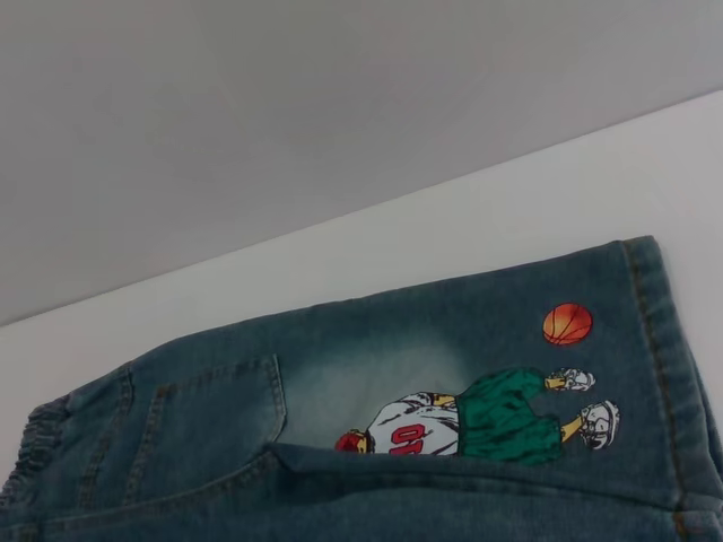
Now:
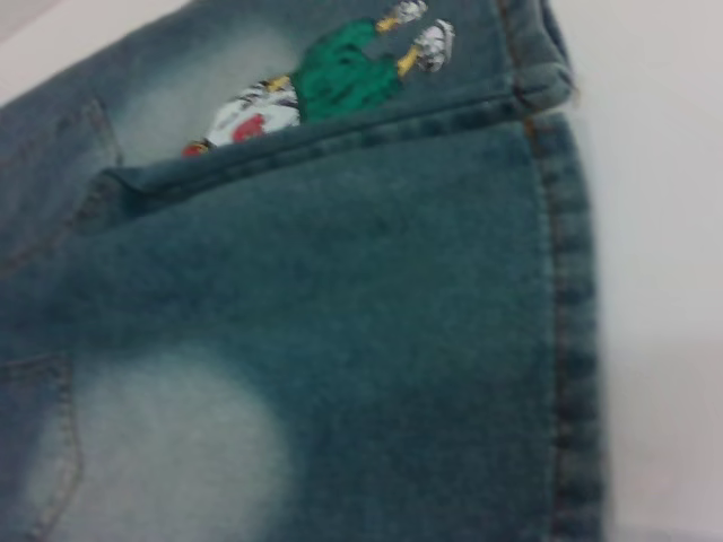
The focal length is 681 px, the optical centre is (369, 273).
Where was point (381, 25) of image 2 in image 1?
[550, 383]
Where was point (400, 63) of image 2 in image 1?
[564, 428]
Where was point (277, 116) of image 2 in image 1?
[437, 433]
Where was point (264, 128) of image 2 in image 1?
[424, 440]
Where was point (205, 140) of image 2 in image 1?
[366, 432]
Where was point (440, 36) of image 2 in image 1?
[605, 417]
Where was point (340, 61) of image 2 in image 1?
[506, 404]
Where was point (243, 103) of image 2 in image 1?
[408, 407]
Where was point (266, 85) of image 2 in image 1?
[431, 397]
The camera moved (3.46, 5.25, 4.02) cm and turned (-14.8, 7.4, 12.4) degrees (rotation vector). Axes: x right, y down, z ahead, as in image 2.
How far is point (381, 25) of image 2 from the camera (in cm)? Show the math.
In image 1: (550, 383)
Lens distortion: small
With the camera's turn undone = (550, 383) rotated by (14.8, -7.4, -12.4) degrees = (458, 176)
Shift in y = 176 − 25 = 151 px
Pixels from centre = 176 − 273 = -97 px
Depth = (focal length × move down − pixels from centre × move ahead) / shift = (681 × 5.25 − (-97) × 4.02) / 151 = (3575.25 − (-389.94)) / 151 = 3965.19 / 151 = 26.3 cm
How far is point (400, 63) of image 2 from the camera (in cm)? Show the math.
In image 1: (564, 428)
Lens distortion: small
With the camera's turn undone = (564, 428) rotated by (14.8, -7.4, -12.4) degrees = (478, 215)
Shift in y = 215 − 63 = 152 px
Pixels from centre = 215 − 273 = -58 px
Depth = (focal length × move down − pixels from centre × move ahead) / shift = (681 × 5.25 − (-58) × 4.02) / 152 = (3575.25 − (-233.16)) / 152 = 3808.41 / 152 = 25.1 cm
